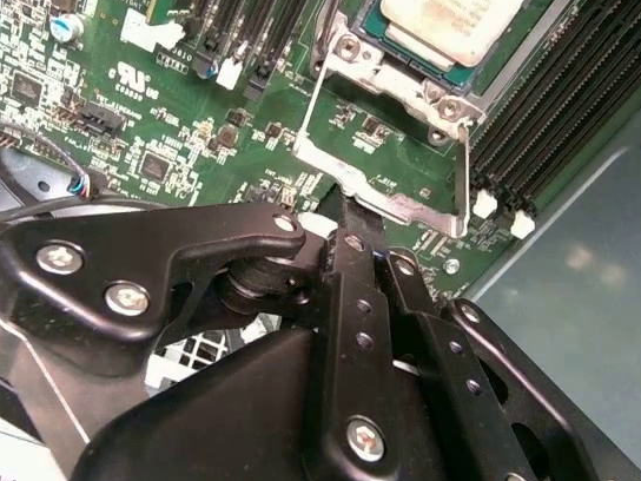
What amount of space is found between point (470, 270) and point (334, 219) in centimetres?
11.5

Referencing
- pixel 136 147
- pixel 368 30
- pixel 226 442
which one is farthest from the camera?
pixel 136 147

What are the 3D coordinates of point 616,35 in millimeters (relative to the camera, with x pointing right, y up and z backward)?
(108, 75, -169)

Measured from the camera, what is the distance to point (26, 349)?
0.07 m

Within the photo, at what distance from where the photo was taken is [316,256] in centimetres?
11.8

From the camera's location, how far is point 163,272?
0.254ft

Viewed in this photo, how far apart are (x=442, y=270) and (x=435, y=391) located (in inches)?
6.12

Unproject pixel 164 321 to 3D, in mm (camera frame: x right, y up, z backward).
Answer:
(-24, -12, -71)

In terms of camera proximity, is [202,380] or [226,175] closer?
[202,380]

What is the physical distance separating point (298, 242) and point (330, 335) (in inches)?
1.40

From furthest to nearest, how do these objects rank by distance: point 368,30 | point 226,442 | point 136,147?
1. point 136,147
2. point 368,30
3. point 226,442

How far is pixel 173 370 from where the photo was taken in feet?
0.57

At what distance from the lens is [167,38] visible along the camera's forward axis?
157 mm

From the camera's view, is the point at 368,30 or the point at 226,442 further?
the point at 368,30

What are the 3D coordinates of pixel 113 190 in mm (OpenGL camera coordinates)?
(-96, 23, -215)

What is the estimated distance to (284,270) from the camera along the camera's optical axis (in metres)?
0.11

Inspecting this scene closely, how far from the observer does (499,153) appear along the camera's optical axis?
195 millimetres

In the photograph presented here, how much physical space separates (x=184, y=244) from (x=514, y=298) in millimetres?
170

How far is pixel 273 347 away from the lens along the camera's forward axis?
7.9cm

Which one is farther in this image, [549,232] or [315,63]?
[549,232]

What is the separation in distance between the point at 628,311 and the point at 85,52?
252 mm

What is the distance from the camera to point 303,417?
2.67 inches
